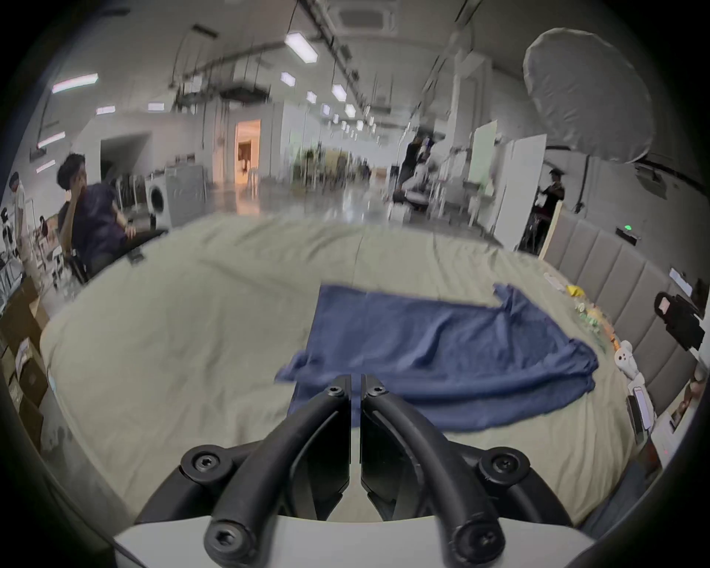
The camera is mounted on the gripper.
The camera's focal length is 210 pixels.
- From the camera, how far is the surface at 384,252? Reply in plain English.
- Along the camera's viewing axis, the surface at 384,252 is 2.2 feet out.
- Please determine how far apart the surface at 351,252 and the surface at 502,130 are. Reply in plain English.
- The real-world distance between the surface at 351,252 and the surface at 502,130 is approximately 24.1 feet.
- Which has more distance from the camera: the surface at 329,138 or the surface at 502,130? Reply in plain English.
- Between the surface at 502,130 and the surface at 329,138, the more distant from the lens is the surface at 329,138.
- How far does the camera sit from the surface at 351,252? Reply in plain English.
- The surface at 351,252 has a depth from the camera of 2.1 feet.
